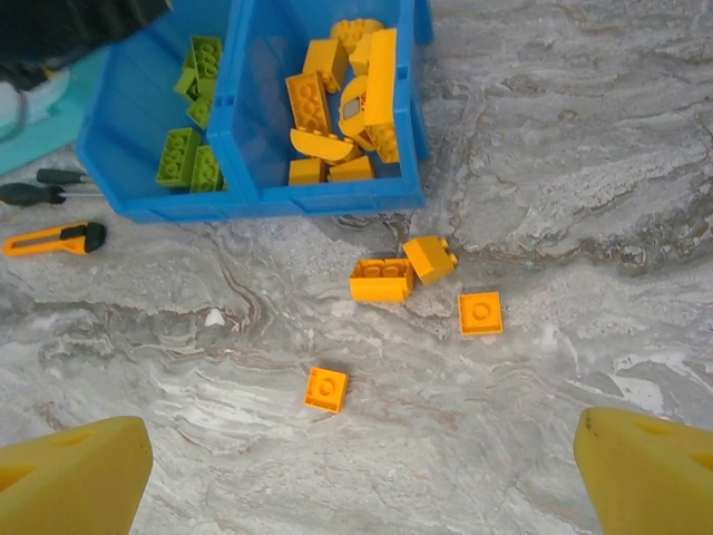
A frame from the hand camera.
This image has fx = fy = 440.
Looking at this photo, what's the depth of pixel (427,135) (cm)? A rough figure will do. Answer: Depth: 39 centimetres.
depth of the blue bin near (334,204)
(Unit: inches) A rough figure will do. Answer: The blue bin near (334,204) sits about 15 inches away.
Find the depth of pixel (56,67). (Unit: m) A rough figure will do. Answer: Close to 0.29 metres.
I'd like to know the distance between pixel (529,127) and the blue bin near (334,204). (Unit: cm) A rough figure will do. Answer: ~19 centimetres
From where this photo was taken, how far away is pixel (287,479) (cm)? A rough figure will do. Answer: Maybe 36 centimetres.
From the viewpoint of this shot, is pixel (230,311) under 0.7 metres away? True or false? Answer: True.
